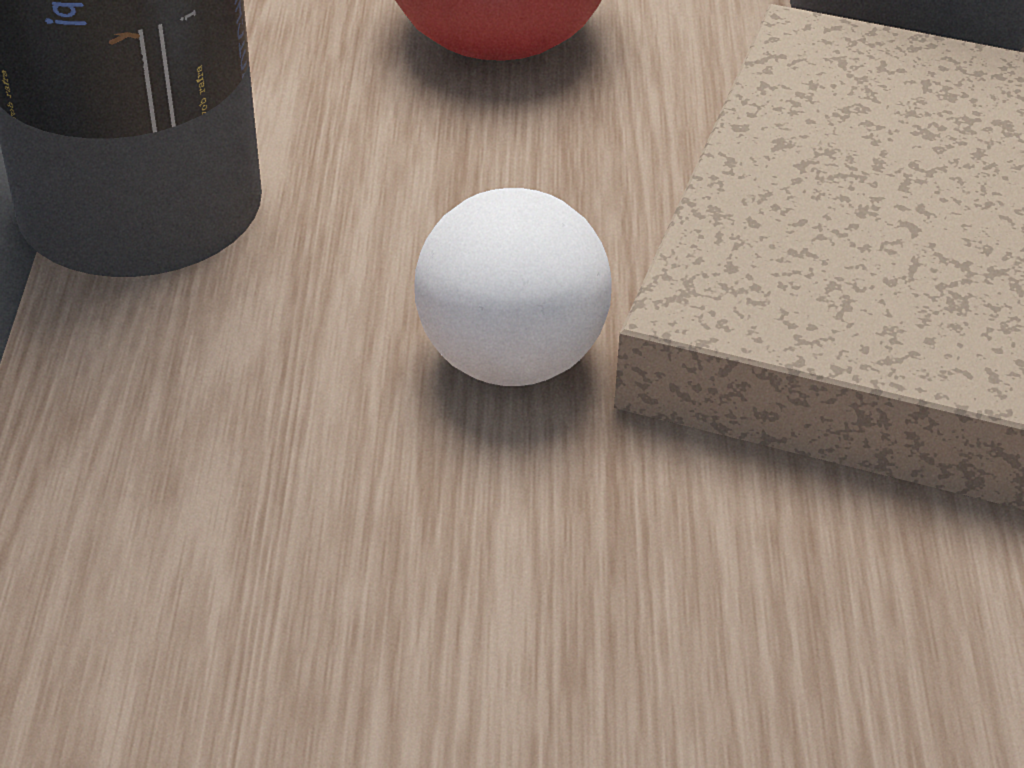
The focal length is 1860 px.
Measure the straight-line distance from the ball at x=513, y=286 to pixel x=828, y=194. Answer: 8.7 centimeters
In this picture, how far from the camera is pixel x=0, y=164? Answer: 47.1 centimeters
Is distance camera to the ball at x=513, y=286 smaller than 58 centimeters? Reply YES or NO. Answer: YES
